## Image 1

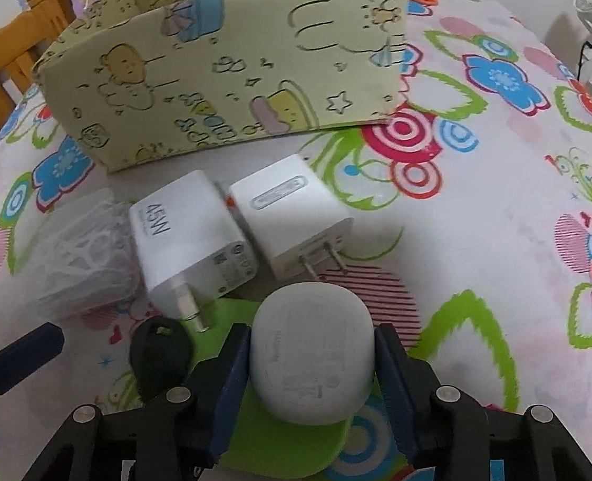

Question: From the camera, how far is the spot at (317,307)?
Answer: about 11.1 cm

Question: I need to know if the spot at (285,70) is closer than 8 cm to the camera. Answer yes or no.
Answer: no

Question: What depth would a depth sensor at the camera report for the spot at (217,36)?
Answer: about 12.0 cm

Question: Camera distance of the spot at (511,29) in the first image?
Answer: about 25.9 cm

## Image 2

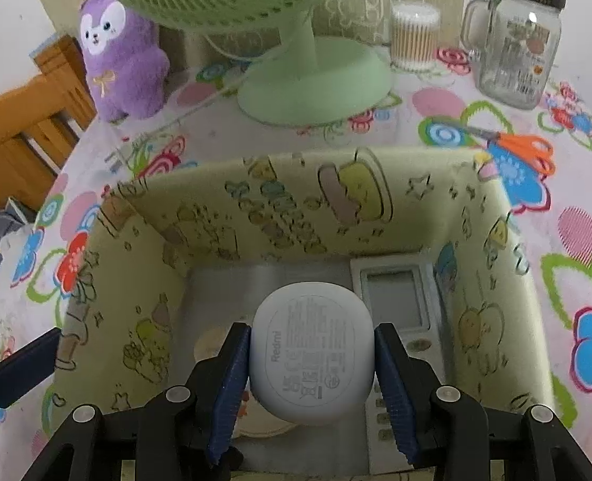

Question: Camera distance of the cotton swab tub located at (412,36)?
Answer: about 28.5 cm

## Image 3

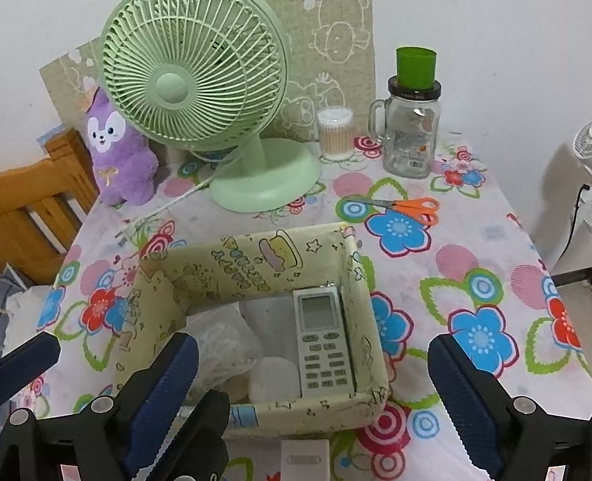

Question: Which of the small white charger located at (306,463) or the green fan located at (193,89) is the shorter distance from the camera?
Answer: the small white charger

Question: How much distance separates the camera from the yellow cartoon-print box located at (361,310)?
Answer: about 21.8 cm

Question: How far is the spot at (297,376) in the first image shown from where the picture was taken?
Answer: about 10.0 cm

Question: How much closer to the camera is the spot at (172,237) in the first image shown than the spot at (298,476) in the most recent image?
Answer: 7.4 cm

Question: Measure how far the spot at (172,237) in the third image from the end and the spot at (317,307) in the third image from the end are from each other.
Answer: about 6.6 cm

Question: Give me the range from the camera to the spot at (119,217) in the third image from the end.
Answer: about 15.3 cm

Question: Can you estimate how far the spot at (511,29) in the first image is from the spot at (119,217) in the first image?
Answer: about 43.3 cm

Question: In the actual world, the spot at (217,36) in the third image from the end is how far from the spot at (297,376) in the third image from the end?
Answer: about 14.1 cm

